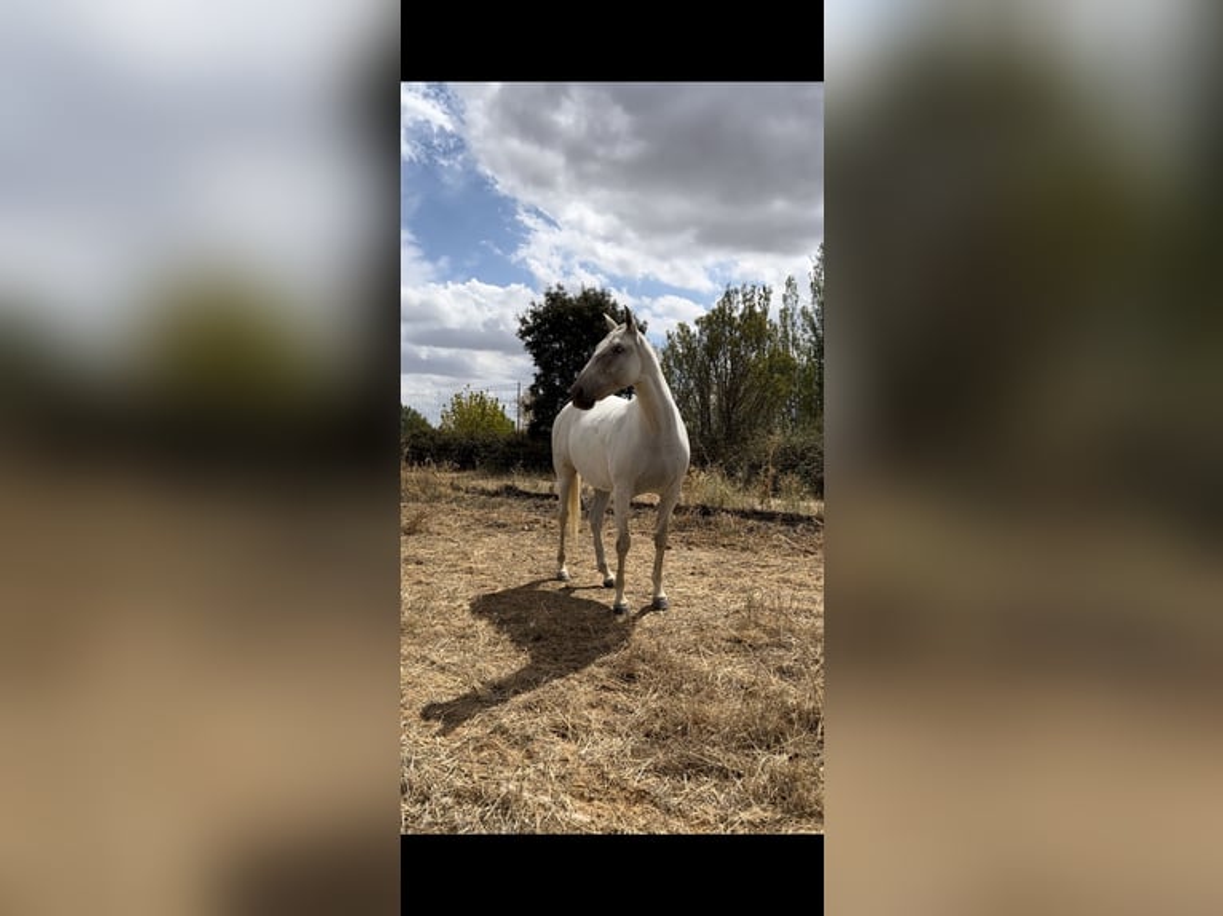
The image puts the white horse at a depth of 4.75 metres.
